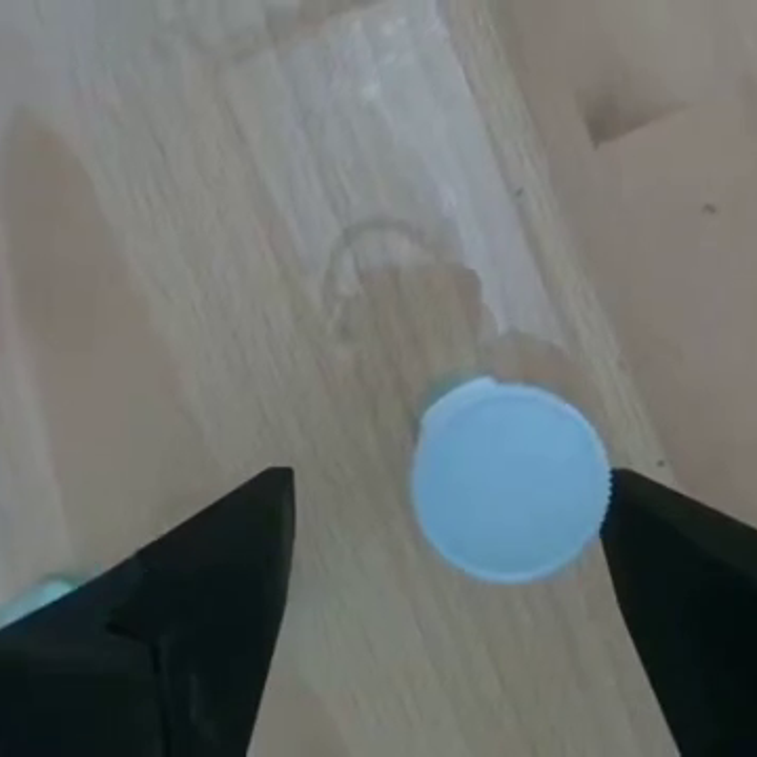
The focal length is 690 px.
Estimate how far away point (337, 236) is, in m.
0.151
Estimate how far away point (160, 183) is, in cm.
15.1
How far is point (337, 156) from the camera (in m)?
0.150
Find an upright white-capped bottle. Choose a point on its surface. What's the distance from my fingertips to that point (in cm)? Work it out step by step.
Where the fingertips would meet: at (465, 493), depth ≈ 10.9 cm
Upright white-capped bottle: at (509, 476), depth ≈ 8.8 cm
Ahead = object depth - fingertip depth = 8.8 - 10.9 = -2.1 cm
Right of the fingertips ≈ 0.4 cm
Down from the fingertips ≈ -0.6 cm
Distance = √(ahead² + right² + down²) = √((-2.1)² + 0.4² + (-0.6)²) = 2.2 cm
